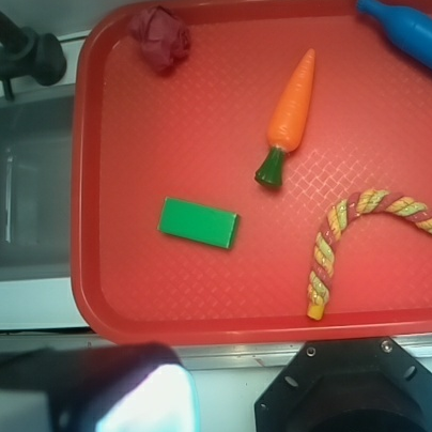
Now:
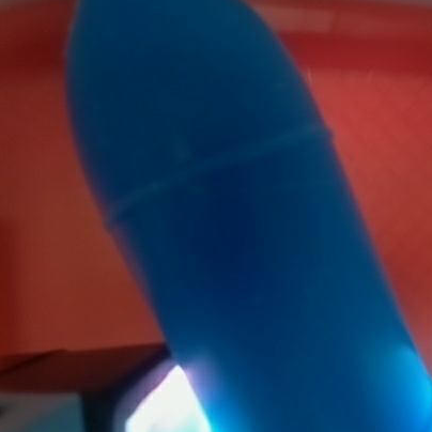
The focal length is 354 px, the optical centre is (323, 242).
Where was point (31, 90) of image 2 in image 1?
[338, 35]
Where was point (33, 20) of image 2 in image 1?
[343, 11]
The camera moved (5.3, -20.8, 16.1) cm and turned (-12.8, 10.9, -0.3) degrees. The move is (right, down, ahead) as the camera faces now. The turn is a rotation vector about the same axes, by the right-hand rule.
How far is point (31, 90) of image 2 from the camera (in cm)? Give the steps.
Same point in image 1: (338, 35)
Lens distortion: too large to triangulate
Depth ≈ 10.5 cm
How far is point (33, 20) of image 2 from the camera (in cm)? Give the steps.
Same point in image 1: (343, 11)
Lens distortion: too large to triangulate
Depth ≈ 9.5 cm
